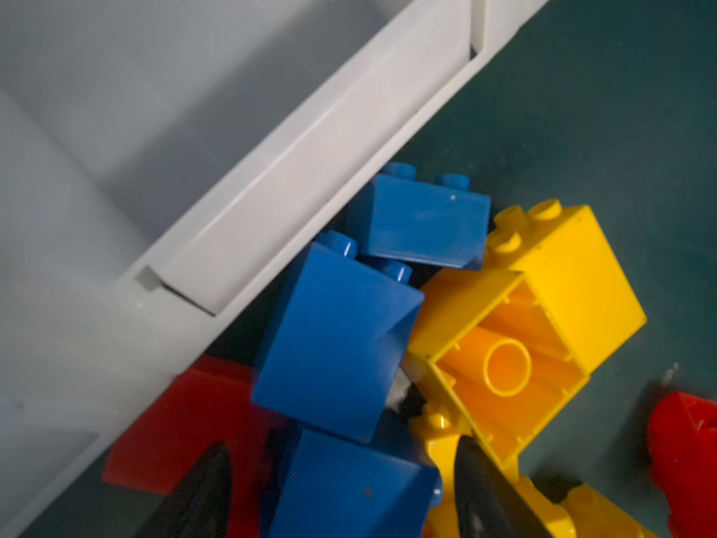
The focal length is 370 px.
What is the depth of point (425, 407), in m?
0.111
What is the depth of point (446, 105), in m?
0.130
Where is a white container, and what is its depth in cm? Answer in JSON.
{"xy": [130, 69], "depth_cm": 10.7}
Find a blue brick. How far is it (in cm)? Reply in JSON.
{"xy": [356, 491], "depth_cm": 9.2}
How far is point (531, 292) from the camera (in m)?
0.095
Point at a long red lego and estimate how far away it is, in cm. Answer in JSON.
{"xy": [711, 475], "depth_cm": 13.0}
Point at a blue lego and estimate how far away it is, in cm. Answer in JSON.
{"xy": [411, 220], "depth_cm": 9.5}
